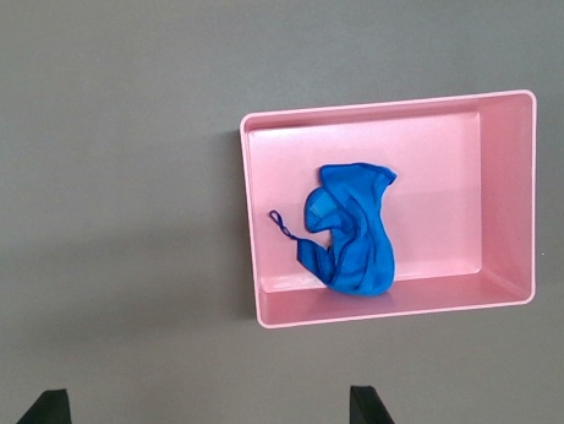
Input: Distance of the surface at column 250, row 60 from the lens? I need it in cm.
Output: 59.7cm.
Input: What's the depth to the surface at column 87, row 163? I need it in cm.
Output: 59.5cm.
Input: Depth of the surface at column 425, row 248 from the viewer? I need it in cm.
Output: 65.1cm.
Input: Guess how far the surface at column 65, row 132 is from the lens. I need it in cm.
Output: 58.8cm.
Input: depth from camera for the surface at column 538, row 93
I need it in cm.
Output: 63.4cm.
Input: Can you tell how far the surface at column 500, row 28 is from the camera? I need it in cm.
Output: 61.9cm.
